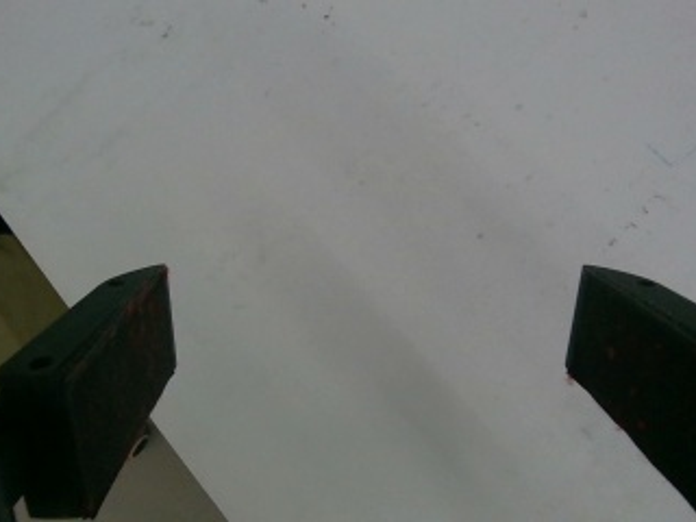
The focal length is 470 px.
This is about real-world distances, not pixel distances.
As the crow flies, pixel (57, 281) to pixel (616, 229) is twenty-four centimetres.
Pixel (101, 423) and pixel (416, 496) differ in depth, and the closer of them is pixel (101, 423).
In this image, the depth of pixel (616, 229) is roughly twenty centimetres.
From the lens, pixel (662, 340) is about eight centimetres away.
